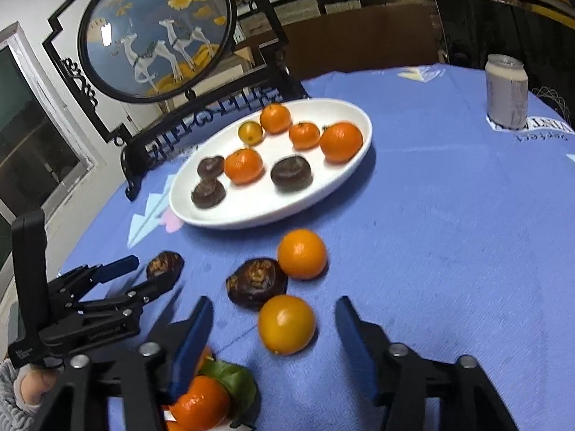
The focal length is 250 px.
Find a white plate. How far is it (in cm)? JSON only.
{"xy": [258, 203], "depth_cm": 26.0}
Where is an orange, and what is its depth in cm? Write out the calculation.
Location: (301, 250)
Edge pixels: (277, 254), (327, 254)
Apparent span = 327 - 277 = 50 px
True span ≈ 3.5 cm
Depth = focal length × true span / apparent span = 250 × 3.5 / 50 = 17.5 cm
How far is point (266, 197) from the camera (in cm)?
26.2
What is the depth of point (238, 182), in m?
0.284
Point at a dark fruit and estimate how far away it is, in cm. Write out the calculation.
Location: (260, 279)
Edge pixels: (230, 299), (280, 268)
Apparent span = √((280 - 230)² + (299 - 268)²) = 59 px
True span ≈ 4.4 cm
Depth = focal length × true span / apparent span = 250 × 4.4 / 59 = 18.6 cm
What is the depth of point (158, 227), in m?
0.323
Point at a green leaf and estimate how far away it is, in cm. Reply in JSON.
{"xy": [240, 383], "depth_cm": 13.7}
